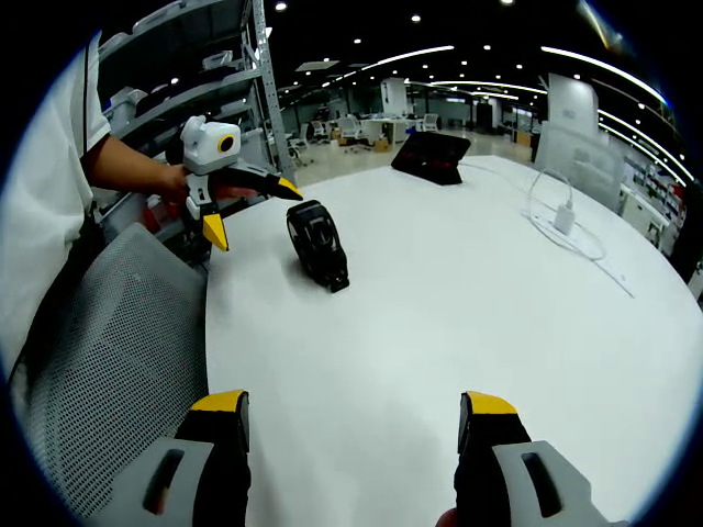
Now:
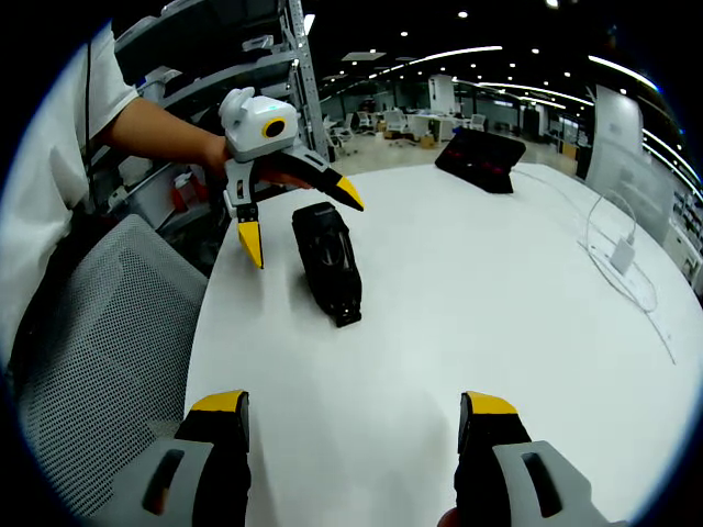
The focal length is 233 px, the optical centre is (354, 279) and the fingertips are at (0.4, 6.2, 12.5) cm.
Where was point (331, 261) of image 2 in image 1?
[324, 241]
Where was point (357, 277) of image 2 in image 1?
[343, 254]
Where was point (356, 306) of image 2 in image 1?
[345, 275]
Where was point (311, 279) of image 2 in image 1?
[305, 259]
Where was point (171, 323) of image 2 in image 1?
[179, 320]
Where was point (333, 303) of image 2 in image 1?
[327, 274]
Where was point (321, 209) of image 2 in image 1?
[307, 202]
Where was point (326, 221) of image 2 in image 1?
[317, 212]
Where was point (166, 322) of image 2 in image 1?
[174, 319]
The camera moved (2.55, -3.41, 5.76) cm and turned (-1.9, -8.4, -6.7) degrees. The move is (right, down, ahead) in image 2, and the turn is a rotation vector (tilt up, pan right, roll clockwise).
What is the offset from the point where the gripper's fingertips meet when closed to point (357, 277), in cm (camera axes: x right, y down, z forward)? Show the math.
In image 1: (343, 254)
Lens distortion: small
Without the rotation = (343, 254) rotated by (1.9, 8.4, 6.7) degrees = (381, 247)
Disparity in y = 247 - 277 = -30 px
Pixels from centre = 247 - 279 = -32 px
Depth = (focal length × move down - pixels from centre × move ahead) / disparity = (233 × (-3.41) - (-32) × 5.76) / (-30) = (-794.53 - (-184.32)) / (-30) = -610.21 / (-30) = 20.3 cm
Right of the camera = (x - centre x) × depth / focal length = (357 - 354) × 20.3 / 233 = 0.3 cm
Down from the camera = (y - centre y) × depth / focal length = (277 - 279) × 20.3 / 233 = -0.2 cm
Offset = (right, down, depth) - fingertips = (0.3, -0.2, 20.3) - (0.4, 6.2, 12.5) = (-0.1, -6.4, 7.8) cm
Between the fingers? no
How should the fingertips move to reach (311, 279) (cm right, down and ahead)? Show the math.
In image 1: (305, 259)
Lens distortion: small
Without the rotation = (305, 259) rotated by (1.9, 8.4, 6.7) degrees = (343, 248)
Disparity in x = 343 - 311 = 32 px
Pixels from centre = 343 - 354 = -11 px
Depth = (focal length × move right - pixels from centre × move ahead) / disparity = (233 × 2.55 - (-11) × 5.76) / 32 = (594.15 - (-63.36)) / 32 = 657.51 / 32 = 20.5 cm
Right of the camera = (x - centre x) × depth / focal length = (311 - 354) × 20.5 / 233 = -3.8 cm
Down from the camera = (y - centre y) × depth / focal length = (279 - 279) × 20.5 / 233 = 0.0 cm
Offset = (right, down, depth) - fingertips = (-3.8, 0.0, 20.5) - (0.4, 6.2, 12.5) = (-4.2, -6.2, 8.0) cm
Between the fingers? no
